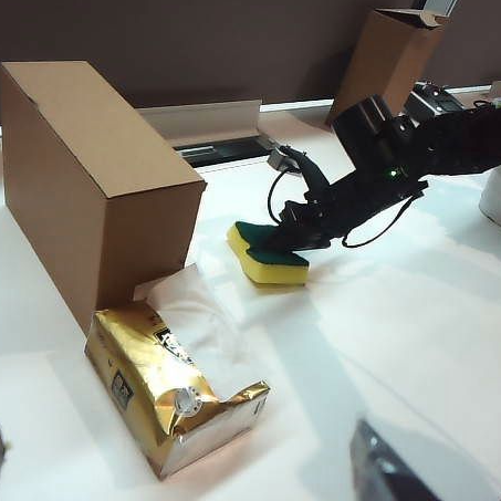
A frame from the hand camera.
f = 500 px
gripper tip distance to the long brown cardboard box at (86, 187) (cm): 32
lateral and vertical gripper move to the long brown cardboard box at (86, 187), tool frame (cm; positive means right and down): [-10, 8]
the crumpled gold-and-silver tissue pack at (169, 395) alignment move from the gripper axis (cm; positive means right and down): [-3, 21]
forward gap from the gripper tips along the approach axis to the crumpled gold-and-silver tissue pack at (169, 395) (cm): 21
